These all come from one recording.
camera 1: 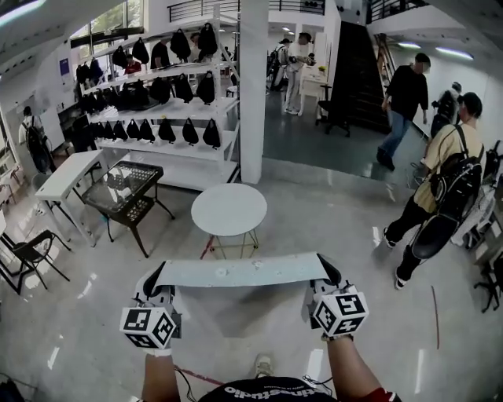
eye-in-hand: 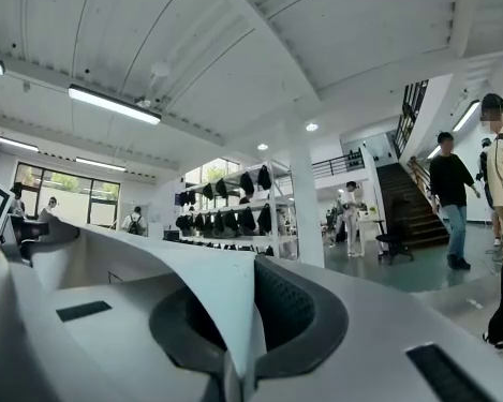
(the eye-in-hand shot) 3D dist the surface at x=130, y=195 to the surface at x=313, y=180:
5.25 m
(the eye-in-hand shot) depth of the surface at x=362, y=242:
3.00 m
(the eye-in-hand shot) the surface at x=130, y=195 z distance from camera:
4.52 m
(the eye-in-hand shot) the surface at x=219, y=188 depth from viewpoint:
2.06 m
